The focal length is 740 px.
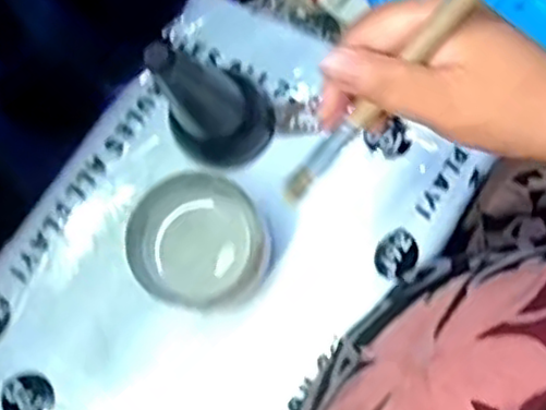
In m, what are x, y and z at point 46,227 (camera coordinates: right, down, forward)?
(-0.150, 0.014, 0.530)

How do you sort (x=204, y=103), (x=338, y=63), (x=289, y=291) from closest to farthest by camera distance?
(x=338, y=63)
(x=204, y=103)
(x=289, y=291)

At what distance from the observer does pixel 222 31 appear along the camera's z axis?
547 mm

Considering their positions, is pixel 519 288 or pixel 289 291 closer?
pixel 519 288

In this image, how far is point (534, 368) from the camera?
306 millimetres

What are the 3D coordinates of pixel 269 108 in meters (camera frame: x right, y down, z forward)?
(-0.002, -0.067, 0.521)

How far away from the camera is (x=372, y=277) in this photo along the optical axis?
49.4cm

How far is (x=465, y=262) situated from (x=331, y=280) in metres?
0.091

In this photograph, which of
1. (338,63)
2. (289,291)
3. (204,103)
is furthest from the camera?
(289,291)

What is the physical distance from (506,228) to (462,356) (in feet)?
0.786

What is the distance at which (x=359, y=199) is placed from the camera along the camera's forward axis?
1.649 ft

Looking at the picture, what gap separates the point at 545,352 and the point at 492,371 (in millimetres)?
24

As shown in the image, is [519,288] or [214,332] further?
[214,332]

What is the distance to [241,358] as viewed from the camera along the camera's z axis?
499 millimetres

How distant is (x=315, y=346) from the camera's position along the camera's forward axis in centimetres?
49.2

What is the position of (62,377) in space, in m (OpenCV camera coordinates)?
(-0.133, 0.110, 0.511)

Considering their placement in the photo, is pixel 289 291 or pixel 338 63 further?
pixel 289 291

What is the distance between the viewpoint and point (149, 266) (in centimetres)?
47.0

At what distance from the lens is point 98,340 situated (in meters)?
0.515

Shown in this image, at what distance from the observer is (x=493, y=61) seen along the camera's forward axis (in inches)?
12.32

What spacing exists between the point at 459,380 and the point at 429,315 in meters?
0.050

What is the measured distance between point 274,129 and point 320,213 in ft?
0.226

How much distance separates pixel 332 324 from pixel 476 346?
0.174m
